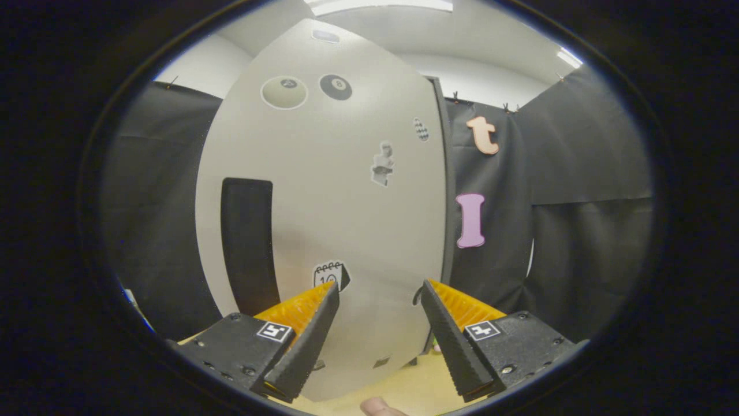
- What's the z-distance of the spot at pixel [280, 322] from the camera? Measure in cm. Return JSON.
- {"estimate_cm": 7.7}
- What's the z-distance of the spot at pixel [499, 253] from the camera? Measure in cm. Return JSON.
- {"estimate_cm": 83.4}
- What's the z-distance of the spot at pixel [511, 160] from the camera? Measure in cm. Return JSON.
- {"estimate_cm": 82.2}
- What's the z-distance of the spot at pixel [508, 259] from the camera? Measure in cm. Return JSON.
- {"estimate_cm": 81.7}
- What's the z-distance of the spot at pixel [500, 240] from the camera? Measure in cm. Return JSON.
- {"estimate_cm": 83.6}
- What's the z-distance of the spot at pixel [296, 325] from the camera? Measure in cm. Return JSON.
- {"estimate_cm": 7.7}
